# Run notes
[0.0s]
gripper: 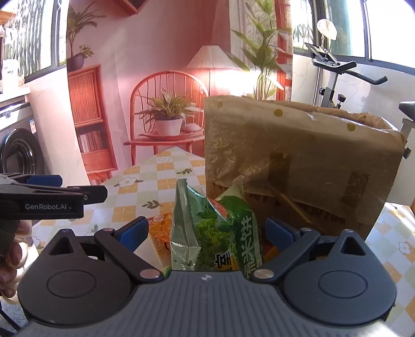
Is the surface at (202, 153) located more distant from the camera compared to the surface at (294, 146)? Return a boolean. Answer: True
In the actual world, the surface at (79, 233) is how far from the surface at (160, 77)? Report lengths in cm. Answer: 78 cm
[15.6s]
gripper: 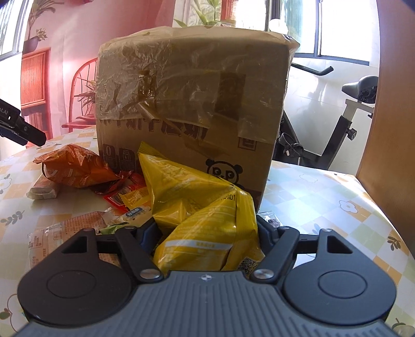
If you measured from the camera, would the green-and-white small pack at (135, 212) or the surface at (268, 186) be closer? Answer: The green-and-white small pack at (135, 212)
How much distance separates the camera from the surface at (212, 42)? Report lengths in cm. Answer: 18 cm
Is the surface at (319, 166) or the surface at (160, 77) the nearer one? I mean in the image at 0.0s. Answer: The surface at (319, 166)
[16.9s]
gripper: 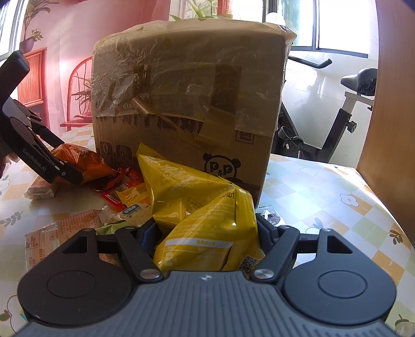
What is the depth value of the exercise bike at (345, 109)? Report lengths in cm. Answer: 68 cm
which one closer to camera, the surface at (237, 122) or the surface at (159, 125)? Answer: The surface at (237, 122)
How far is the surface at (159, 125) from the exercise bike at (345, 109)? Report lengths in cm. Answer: 85 cm
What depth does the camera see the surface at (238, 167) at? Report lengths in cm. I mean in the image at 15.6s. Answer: 23 cm
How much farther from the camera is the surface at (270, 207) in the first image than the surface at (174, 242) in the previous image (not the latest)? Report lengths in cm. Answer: 19 cm
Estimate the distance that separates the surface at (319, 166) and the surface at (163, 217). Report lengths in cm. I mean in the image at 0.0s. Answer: 25 cm
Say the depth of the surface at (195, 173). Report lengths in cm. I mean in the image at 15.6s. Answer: 12 cm
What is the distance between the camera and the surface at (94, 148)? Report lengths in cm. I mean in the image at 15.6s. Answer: 42 cm
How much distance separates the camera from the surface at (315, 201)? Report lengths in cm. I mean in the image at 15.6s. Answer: 29 cm
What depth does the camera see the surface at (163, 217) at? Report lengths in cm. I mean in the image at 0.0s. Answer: 31 cm
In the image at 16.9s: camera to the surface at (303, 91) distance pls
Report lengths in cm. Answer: 118 cm
